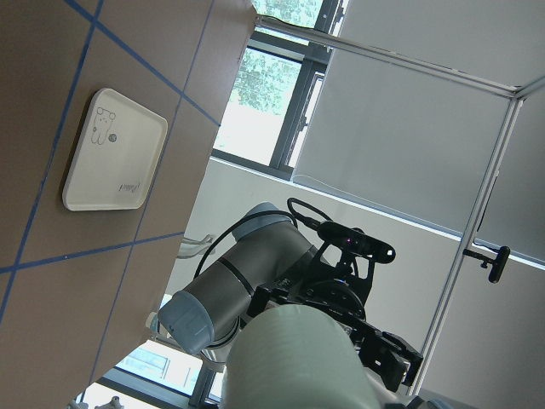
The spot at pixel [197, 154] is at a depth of 1.25 metres.
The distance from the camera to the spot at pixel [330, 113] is 2.55 metres.
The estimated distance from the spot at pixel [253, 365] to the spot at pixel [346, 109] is 2.53 metres.
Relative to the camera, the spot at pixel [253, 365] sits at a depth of 0.14 metres.
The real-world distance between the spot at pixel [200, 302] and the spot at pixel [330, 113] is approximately 2.23 metres.
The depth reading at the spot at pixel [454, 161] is 2.47 metres.
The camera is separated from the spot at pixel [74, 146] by 0.65 metres.
